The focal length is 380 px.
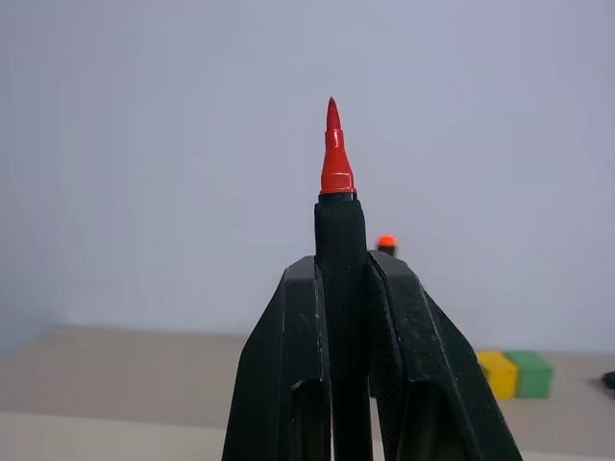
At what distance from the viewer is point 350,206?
9.3 centimetres

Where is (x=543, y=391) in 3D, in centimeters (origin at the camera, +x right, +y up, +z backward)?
(27.5, -18.7, -43.8)

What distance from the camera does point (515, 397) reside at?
0.439 m

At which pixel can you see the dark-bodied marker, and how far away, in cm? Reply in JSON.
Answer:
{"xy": [338, 241], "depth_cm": 9.2}

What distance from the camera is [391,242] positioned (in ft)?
1.452

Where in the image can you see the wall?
(145, 144)

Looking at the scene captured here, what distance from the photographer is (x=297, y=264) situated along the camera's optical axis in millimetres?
92

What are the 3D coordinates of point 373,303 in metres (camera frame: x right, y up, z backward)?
(0.014, -0.016, -0.083)

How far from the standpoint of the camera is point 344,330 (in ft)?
0.289

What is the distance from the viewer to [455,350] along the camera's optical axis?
0.063 metres

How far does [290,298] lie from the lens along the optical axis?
0.242 feet

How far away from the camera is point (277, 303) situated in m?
0.075
